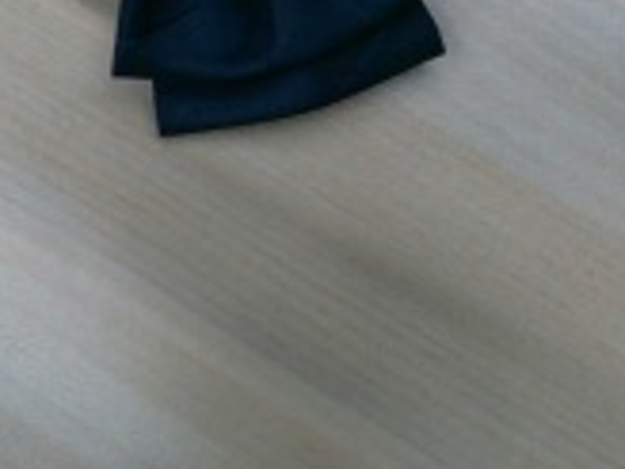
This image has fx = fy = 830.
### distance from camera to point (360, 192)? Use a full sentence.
The distance from the camera to point (360, 192) is 14.6 cm.

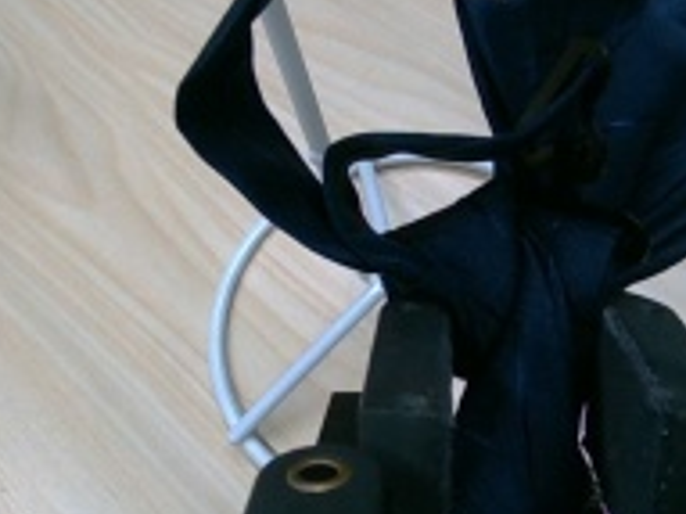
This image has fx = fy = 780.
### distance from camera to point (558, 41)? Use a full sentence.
The distance from the camera to point (558, 41) is 11.8 cm.

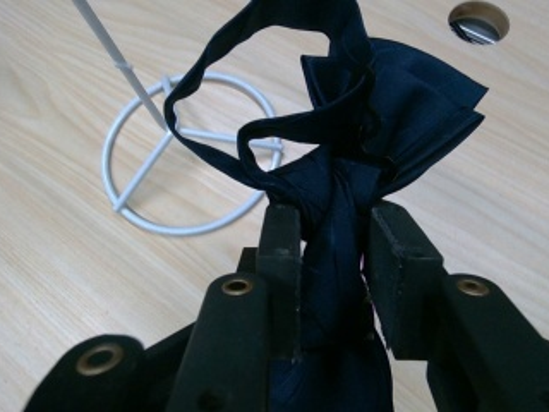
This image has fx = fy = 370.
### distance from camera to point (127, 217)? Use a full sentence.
The distance from the camera to point (127, 217) is 26.6 cm.

